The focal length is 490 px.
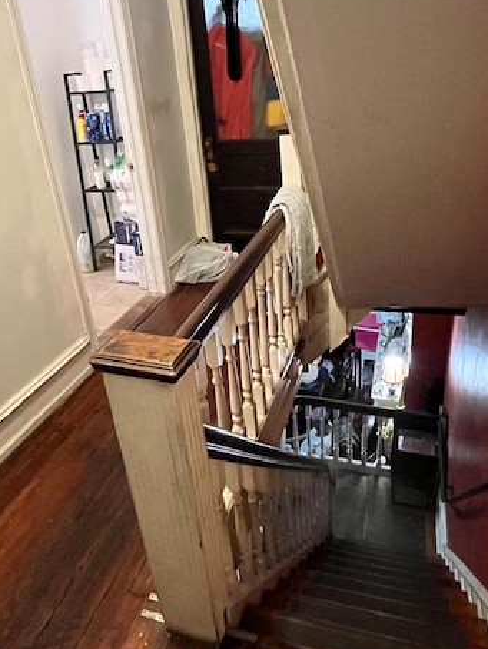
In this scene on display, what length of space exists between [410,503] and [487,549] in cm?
191

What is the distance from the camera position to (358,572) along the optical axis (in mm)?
2419

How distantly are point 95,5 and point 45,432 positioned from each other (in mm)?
3072

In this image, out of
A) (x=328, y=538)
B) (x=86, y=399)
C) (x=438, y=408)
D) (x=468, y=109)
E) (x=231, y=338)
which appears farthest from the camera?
(x=438, y=408)

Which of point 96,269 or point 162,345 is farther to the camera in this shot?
point 96,269

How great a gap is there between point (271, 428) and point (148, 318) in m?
1.31

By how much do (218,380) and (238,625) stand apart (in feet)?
2.35

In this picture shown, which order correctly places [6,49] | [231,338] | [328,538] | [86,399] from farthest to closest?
1. [328,538]
2. [86,399]
3. [6,49]
4. [231,338]

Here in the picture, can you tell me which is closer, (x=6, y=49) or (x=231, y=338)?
(x=231, y=338)

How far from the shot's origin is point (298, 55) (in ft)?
2.66

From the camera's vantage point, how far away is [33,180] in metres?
2.09

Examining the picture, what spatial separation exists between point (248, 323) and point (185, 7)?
8.37 feet

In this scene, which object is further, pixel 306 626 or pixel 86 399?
pixel 86 399

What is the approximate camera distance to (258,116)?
3.34 m

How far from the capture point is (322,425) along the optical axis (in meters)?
4.36

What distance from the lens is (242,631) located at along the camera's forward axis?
144cm

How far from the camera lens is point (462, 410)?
8.77ft

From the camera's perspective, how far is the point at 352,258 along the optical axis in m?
1.55

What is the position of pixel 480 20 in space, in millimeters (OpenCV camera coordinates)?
(374, -483, 748)

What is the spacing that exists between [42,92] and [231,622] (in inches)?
140

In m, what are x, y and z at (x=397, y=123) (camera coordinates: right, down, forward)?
(0.30, -0.40, 0.95)

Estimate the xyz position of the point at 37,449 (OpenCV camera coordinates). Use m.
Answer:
(-0.87, 0.52, 2.12)

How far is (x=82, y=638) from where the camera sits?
4.72ft
